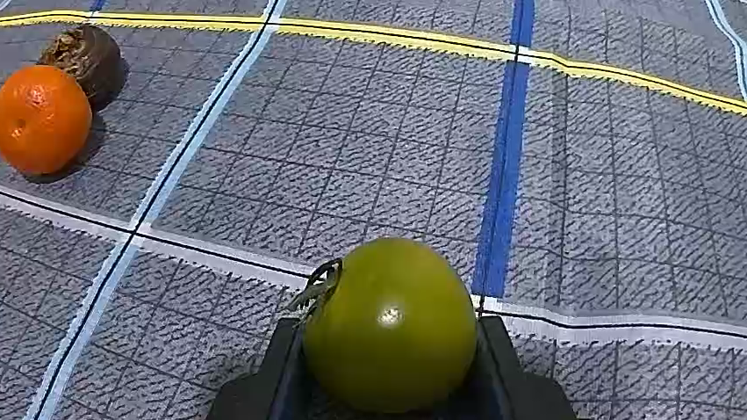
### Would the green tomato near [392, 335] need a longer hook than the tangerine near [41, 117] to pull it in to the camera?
No

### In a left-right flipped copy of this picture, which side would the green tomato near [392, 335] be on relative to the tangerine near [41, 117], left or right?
Left

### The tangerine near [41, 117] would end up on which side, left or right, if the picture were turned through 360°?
Left

